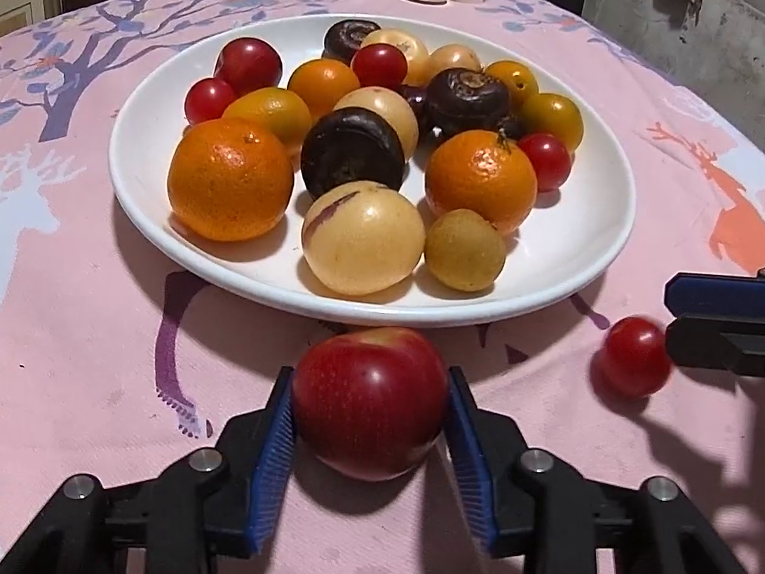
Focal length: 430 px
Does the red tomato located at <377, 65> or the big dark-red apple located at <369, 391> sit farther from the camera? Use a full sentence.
Seen from the camera, of the red tomato located at <377, 65> and the big dark-red apple located at <369, 391> the further one is the red tomato.
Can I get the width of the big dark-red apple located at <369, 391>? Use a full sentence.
From the image, the width of the big dark-red apple located at <369, 391> is estimated at 3.7 cm.
